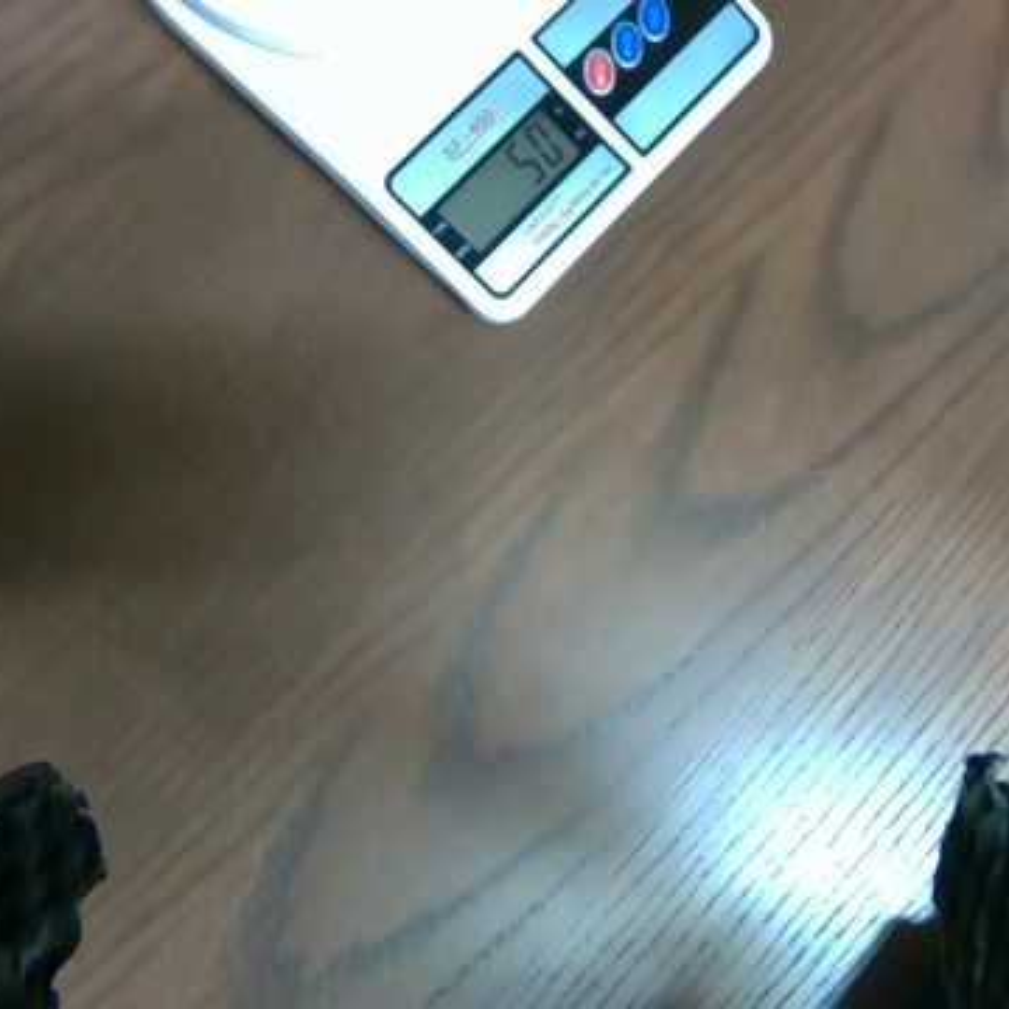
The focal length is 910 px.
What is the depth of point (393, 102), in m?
0.30
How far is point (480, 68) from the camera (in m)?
0.31
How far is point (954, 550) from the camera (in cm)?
33.0
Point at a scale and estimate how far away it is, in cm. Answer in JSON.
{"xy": [497, 113], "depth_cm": 30.5}
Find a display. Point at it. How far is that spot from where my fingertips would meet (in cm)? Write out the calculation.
Where the fingertips would meet: pixel (515, 828), depth ≈ 9.5 cm
Display: pixel (522, 169), depth ≈ 30.6 cm
Forward = object depth - fingertip depth = 30.6 - 9.5 = 21.1 cm
Right of the fingertips ≈ 0.0 cm
Down from the fingertips ≈ -14.7 cm
Total distance = √(forward² + right² + down²) = √(21.1² + 0.0² + (-14.7)²) = 25.7 cm
